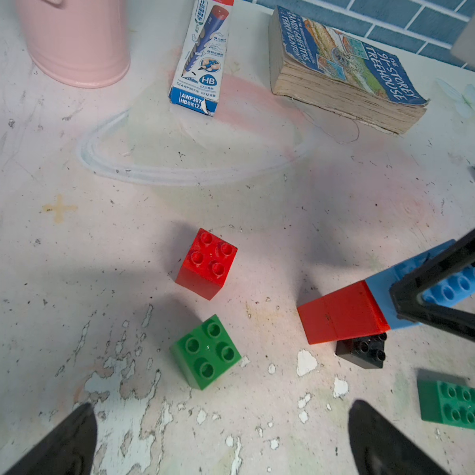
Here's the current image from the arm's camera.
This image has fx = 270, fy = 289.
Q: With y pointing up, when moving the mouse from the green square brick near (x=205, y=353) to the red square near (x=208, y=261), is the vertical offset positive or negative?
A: positive
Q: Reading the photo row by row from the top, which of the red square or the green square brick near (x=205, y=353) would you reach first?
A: the red square
